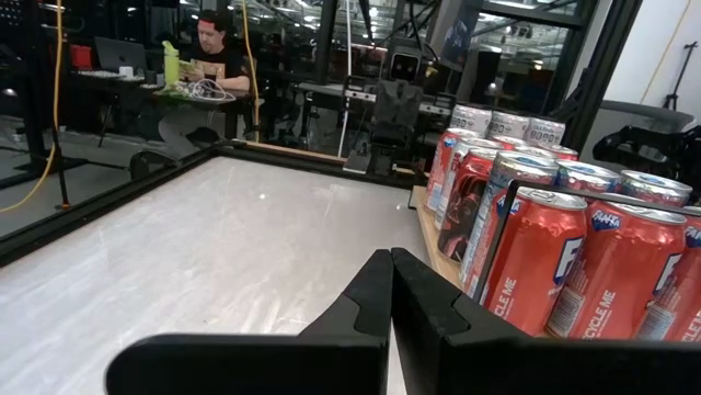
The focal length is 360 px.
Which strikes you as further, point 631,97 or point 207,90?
point 631,97

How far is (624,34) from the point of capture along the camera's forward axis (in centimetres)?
63.1

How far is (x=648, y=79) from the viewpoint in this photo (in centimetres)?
287.8

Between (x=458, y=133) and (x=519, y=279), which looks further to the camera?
(x=458, y=133)

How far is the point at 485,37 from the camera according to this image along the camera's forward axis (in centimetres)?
342.3

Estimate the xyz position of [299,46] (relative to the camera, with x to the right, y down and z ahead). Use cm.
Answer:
(-49.5, -141.3, 324.1)

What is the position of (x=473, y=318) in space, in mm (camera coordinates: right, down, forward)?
(22, 21, 64)

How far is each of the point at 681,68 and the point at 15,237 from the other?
3999 mm

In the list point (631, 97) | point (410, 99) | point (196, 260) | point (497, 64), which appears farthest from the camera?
point (497, 64)

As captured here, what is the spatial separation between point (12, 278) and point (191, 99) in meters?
1.846

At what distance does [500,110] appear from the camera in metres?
0.561

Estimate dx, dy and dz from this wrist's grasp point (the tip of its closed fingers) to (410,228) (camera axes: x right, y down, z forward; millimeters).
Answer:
(83, 26, 472)

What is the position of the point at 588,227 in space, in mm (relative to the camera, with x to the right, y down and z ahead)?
(176, 20, 263)

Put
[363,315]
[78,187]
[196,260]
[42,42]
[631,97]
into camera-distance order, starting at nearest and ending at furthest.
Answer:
[363,315] → [196,260] → [42,42] → [78,187] → [631,97]

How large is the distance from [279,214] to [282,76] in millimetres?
2842

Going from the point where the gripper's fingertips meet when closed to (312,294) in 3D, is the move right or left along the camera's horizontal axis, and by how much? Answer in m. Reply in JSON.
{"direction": "left", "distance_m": 0.054}

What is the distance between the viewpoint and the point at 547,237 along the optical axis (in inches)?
9.30

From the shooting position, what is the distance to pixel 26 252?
1.201 feet

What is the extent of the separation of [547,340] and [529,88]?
160.08 inches

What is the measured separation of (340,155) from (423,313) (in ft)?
3.044

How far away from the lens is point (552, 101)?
351.3cm

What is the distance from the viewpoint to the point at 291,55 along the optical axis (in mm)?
3241

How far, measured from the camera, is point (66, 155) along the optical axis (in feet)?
9.470

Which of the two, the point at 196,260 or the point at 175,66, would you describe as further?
the point at 175,66

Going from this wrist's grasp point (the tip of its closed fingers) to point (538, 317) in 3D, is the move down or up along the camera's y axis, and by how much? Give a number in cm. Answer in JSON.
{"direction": "down", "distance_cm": 6.7}

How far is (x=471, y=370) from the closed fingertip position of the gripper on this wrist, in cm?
6.2

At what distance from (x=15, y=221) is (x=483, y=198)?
250.2cm
